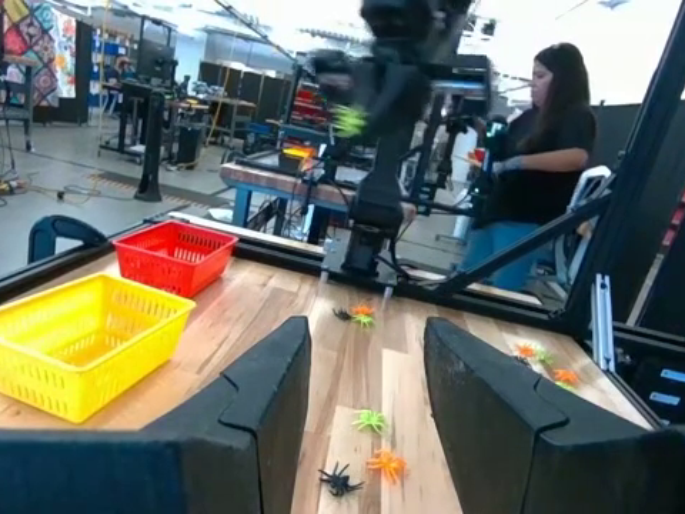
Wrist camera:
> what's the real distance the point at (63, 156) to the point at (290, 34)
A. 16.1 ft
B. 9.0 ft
B
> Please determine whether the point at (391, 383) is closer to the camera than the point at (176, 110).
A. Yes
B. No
A
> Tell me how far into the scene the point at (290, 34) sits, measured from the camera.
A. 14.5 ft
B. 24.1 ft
A
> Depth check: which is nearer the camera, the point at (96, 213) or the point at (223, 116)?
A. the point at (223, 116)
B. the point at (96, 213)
B
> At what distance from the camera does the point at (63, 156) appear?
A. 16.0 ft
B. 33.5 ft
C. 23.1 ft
A
